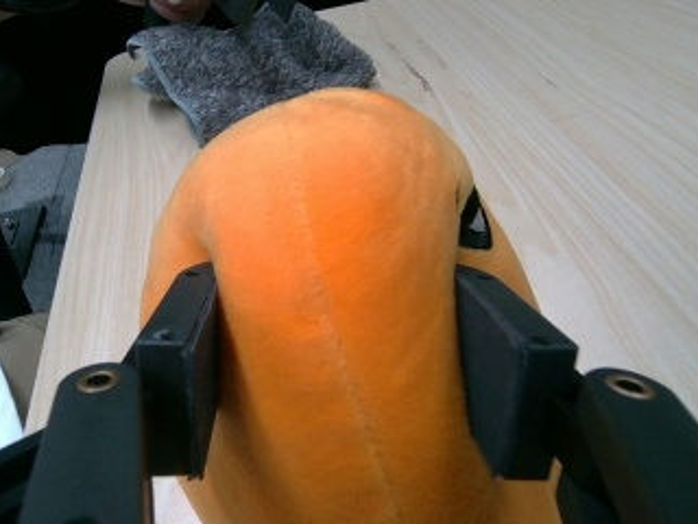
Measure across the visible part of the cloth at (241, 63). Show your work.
Actual span ~ 15.9 cm
Endpoints: (154, 95), (336, 29)
Apparent span = sqrt((336 - 154)**2 + (95 - 29)**2) = 194 px
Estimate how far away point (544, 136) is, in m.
0.298
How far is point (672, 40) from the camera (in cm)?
35.8
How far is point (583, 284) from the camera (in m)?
0.218
